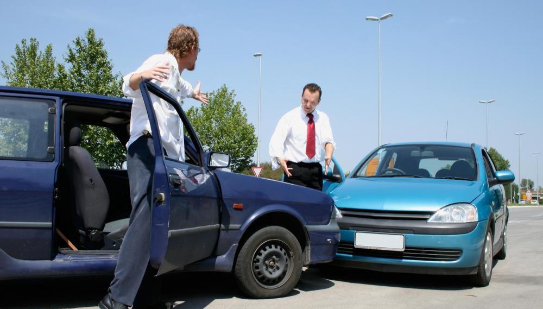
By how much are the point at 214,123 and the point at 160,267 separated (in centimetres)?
3385

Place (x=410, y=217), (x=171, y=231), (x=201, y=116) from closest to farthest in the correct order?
(x=171, y=231), (x=410, y=217), (x=201, y=116)

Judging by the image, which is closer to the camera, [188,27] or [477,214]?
[188,27]

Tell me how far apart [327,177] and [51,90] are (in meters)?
3.46

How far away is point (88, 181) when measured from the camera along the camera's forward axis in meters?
4.23

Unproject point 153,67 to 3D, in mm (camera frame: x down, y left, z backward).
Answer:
(-600, 812, -3676)

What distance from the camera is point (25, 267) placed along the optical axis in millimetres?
3756

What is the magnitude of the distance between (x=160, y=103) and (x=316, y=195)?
1836mm

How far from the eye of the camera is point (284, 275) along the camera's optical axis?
468 centimetres

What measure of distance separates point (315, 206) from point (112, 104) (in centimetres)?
202

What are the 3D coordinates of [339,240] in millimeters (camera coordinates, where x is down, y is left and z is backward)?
(824, -655, -5113)

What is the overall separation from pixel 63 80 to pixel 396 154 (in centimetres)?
1728

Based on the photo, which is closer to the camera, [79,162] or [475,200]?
[79,162]

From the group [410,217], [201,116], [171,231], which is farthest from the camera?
[201,116]

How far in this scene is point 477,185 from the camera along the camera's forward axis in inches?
222

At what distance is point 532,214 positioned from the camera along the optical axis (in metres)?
25.4

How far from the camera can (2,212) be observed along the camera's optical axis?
3.70 metres

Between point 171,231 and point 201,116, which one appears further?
point 201,116

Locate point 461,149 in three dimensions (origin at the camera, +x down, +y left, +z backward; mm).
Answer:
(-60, -2347, -6582)

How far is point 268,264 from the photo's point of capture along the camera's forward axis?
460 cm

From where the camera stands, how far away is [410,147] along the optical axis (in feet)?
22.2

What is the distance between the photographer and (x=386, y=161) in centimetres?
677

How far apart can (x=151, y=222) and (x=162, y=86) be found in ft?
3.64
